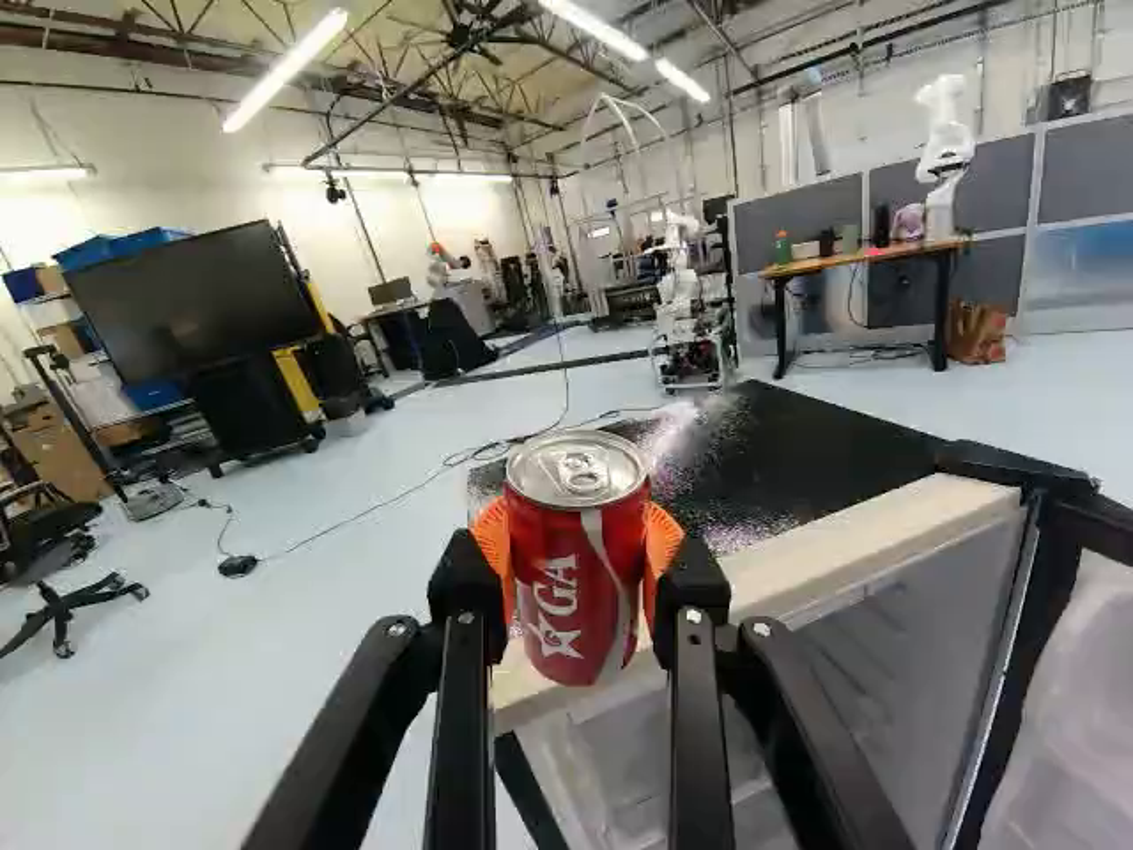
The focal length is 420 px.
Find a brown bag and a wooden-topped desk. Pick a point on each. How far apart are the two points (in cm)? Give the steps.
Brown bag: pixel (976, 333), depth ≈ 237.4 cm
Wooden-topped desk: pixel (859, 261), depth ≈ 243.1 cm
Difference across the image ≈ 77.2 cm
Depth difference = 243.1 - 237.4 = 5.7 cm
Straight-line distance = √(difference across the image² + depth difference²) = √(77.2² + 5.7²) = 77.4 cm
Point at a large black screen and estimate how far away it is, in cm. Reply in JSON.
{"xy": [192, 316], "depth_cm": 301.0}
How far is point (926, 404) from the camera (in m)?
2.148
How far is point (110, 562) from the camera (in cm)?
257.7
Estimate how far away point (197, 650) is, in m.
1.607
